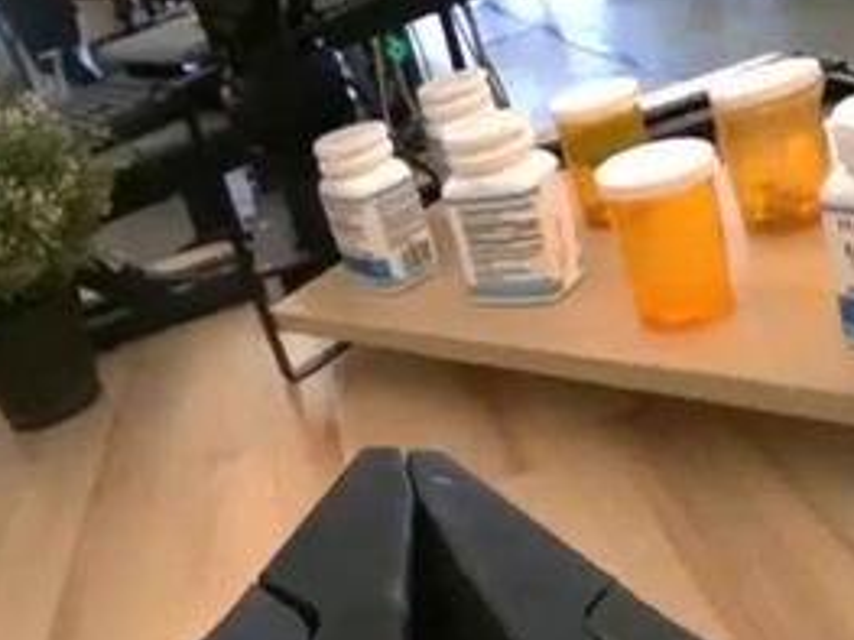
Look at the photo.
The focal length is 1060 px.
What does the white bottle at pixel <504, 190> measure across? -> 0.053 m.
Which is at less depth: the white bottle at pixel <504, 190> or the white cap at pixel <664, 167>? -> The white cap.
How long is the white bottle at pixel <504, 190>? -> 0.085 m.
